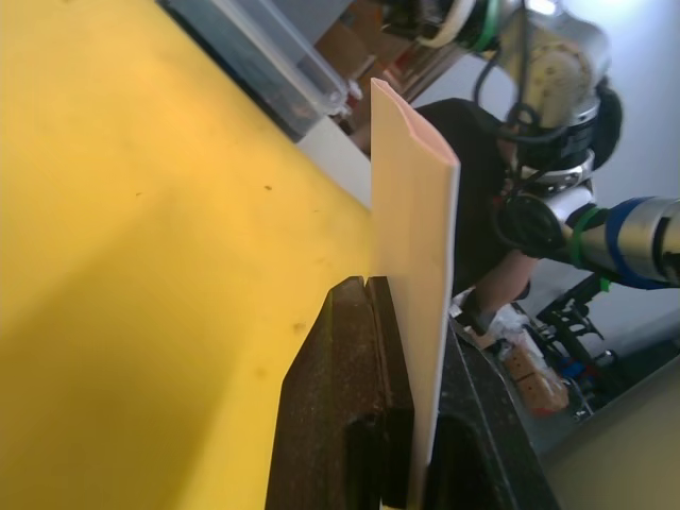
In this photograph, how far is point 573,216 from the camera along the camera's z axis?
0.371 meters

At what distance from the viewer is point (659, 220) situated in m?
0.310

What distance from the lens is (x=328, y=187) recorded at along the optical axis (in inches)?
15.74

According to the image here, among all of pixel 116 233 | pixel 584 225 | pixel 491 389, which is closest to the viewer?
pixel 491 389

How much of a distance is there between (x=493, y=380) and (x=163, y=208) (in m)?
0.192

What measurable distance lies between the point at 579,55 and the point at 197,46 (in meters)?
0.314

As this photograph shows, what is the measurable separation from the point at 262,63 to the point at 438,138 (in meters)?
0.396

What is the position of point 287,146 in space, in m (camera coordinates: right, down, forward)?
(-0.046, -0.098, 0.389)

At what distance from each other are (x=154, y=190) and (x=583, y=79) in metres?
0.315

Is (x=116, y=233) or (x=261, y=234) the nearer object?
(x=116, y=233)

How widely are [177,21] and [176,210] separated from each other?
280 mm

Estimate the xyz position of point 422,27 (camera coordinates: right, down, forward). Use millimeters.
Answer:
(64, -170, 316)

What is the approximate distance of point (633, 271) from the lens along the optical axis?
0.330m

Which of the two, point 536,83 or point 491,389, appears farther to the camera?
point 536,83

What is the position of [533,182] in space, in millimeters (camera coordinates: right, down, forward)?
(181, -65, 387)

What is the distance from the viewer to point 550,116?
0.342 metres

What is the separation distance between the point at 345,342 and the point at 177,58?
343 mm

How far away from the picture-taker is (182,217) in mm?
221

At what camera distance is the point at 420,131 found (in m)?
0.066

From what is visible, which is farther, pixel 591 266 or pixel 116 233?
pixel 591 266

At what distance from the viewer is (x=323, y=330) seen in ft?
0.232

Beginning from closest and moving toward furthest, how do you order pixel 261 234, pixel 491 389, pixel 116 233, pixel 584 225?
pixel 491 389
pixel 116 233
pixel 261 234
pixel 584 225

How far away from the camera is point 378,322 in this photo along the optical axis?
6.9 cm
